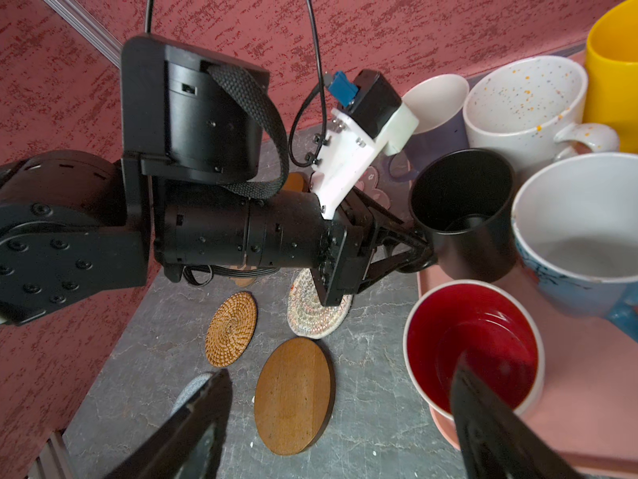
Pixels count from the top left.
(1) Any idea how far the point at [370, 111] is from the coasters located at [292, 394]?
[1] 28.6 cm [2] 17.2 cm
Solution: 1
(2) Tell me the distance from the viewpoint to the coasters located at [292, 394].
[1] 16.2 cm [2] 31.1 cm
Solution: 2
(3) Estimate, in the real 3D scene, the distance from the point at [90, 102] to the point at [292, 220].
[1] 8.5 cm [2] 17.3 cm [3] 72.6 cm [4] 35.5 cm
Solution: 3
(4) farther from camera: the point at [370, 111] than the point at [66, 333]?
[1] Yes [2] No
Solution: 2
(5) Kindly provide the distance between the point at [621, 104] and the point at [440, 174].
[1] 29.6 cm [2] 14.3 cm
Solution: 2
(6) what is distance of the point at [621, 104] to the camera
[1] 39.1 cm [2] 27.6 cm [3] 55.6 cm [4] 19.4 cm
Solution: 4
